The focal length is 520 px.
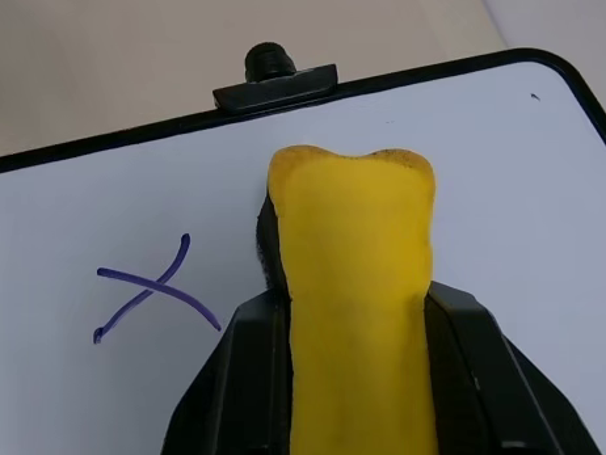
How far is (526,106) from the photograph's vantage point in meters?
0.131

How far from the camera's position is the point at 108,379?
0.341 ft

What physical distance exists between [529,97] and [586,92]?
1.6cm

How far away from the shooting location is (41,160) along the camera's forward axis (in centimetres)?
12.5

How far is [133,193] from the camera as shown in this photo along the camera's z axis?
0.121 metres

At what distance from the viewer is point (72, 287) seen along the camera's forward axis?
112 millimetres

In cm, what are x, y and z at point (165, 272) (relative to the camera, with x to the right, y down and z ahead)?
(-3.0, 1.0, 11.4)

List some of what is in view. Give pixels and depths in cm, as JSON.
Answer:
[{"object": "x-shaped drawing", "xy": [156, 289], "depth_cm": 11.2}, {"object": "eraser", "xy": [358, 340], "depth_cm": 8.7}]

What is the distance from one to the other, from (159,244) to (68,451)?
4.6 centimetres

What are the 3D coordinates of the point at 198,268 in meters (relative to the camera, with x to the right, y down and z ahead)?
(-0.023, 0.009, 0.115)

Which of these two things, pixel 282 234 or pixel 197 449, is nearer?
pixel 197 449

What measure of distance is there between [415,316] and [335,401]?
0.069 feet

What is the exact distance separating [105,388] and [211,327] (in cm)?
2.5

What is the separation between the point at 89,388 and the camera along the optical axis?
103mm

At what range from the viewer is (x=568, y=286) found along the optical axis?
111 millimetres

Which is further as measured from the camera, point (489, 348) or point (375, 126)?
point (375, 126)

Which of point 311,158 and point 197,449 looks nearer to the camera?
point 197,449

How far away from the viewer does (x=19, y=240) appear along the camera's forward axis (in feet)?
0.382
